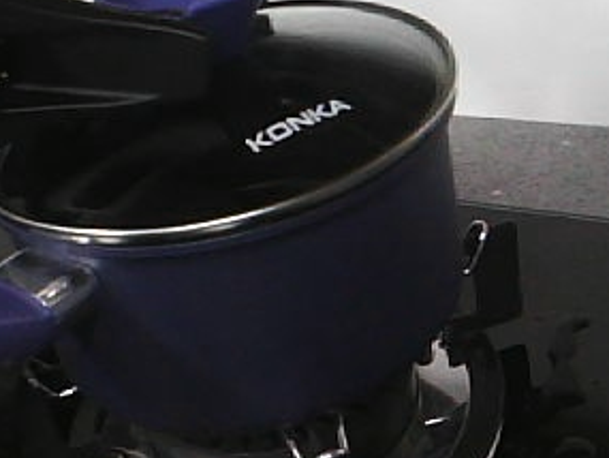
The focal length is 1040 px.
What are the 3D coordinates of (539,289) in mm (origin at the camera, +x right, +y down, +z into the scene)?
(108, 28, 482)

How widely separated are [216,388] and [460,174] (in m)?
0.30

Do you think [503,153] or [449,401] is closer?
[449,401]

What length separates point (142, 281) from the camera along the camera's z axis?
11.52 inches

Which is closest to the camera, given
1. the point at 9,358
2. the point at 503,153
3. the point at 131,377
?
the point at 9,358

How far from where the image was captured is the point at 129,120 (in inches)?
12.68

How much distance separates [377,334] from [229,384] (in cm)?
4.6

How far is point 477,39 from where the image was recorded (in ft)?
1.98

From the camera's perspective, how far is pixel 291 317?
0.30 metres

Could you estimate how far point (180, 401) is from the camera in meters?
0.32

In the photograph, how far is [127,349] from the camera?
311mm

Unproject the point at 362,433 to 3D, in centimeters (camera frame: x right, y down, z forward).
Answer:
(2.0, 7.0, 36.9)

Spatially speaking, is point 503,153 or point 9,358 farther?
point 503,153

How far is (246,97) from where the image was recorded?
1.070ft

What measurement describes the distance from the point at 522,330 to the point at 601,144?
16.6cm

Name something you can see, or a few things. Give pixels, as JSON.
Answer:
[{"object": "glass lid", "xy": [293, 120]}]

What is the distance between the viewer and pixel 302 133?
307mm
